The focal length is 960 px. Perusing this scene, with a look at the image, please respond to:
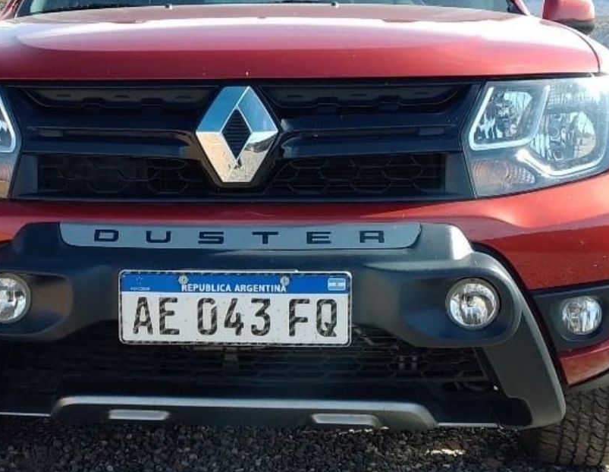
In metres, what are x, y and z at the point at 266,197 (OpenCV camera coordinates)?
(-0.08, -0.08, 2.08)

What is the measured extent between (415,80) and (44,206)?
85 cm

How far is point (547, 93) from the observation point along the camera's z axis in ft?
7.06

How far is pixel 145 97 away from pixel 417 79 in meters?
0.59

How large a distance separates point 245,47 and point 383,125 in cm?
35

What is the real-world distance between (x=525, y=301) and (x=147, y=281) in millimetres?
807

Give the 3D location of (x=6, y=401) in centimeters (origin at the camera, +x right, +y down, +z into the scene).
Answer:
(-69, 38, 222)

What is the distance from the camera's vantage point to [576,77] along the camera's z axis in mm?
2188

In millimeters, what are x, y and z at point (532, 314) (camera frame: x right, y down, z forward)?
(490, 168, 2116)

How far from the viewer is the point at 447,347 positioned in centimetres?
204

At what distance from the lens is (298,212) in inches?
80.3

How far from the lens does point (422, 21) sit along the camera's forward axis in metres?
2.44

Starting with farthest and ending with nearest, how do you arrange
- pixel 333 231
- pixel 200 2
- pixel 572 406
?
pixel 200 2
pixel 572 406
pixel 333 231

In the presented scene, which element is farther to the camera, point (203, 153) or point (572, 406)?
point (572, 406)

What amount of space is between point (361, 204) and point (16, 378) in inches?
35.8

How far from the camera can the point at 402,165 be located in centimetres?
210

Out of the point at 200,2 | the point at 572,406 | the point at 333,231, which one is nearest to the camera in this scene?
the point at 333,231

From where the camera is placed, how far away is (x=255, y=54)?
81.6 inches

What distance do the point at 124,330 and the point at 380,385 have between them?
0.58m

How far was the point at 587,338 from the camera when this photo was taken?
2.19 m

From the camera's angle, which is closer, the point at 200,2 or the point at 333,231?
the point at 333,231

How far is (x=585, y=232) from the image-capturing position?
2.11m
